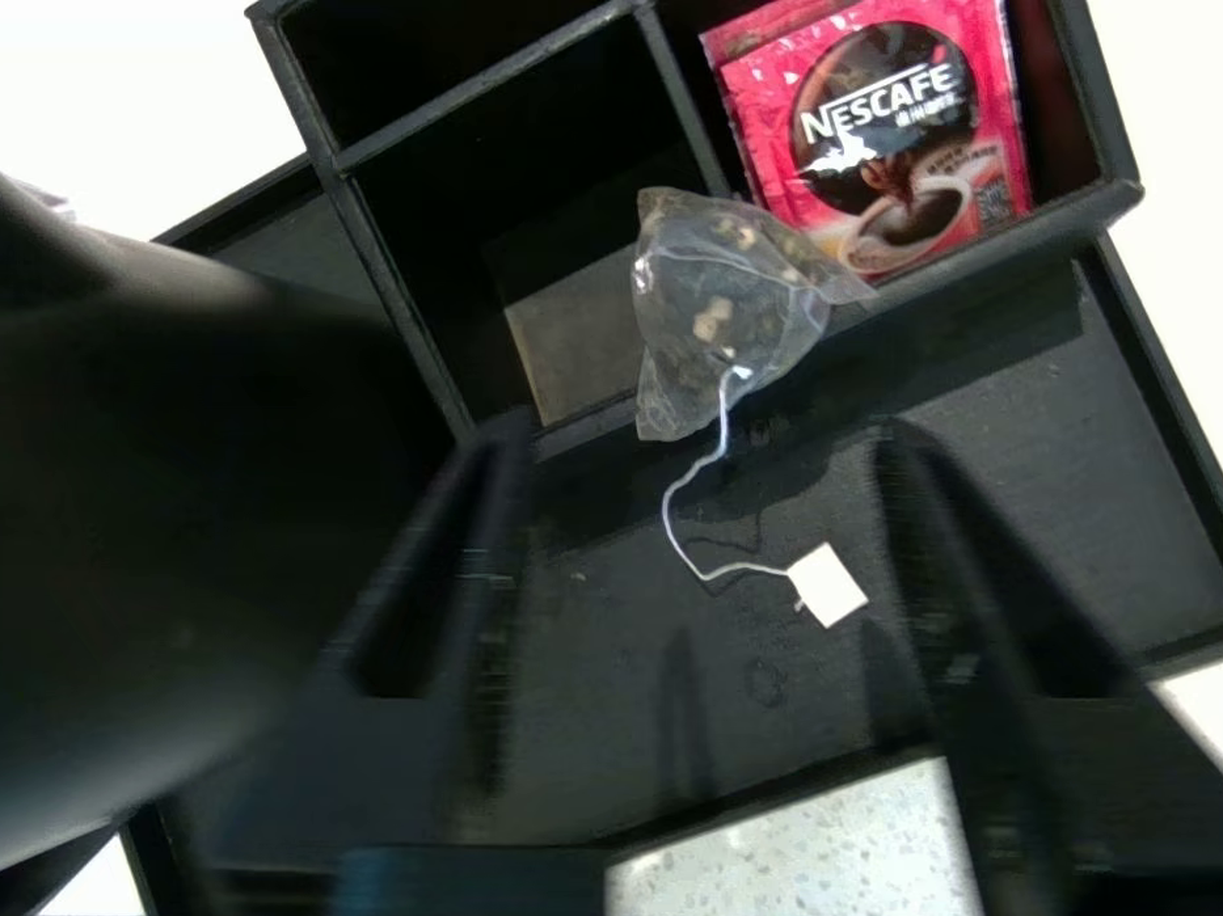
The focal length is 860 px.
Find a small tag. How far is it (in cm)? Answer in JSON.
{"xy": [826, 587], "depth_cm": 25.7}
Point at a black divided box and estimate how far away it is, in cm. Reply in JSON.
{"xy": [494, 115], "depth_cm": 20.4}
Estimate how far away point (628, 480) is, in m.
0.270
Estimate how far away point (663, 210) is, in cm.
18.0
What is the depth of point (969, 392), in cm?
24.7
